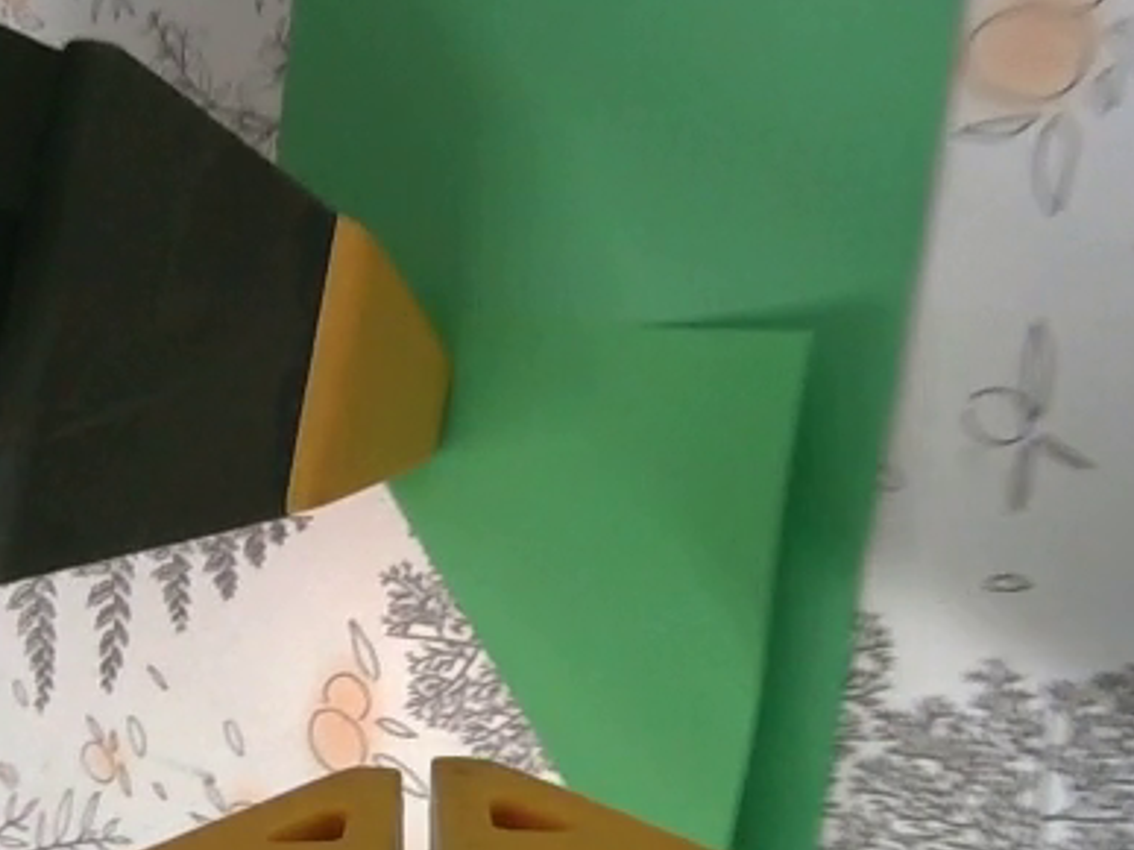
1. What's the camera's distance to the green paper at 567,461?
16.0 centimeters.
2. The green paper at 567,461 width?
4.9 centimeters.
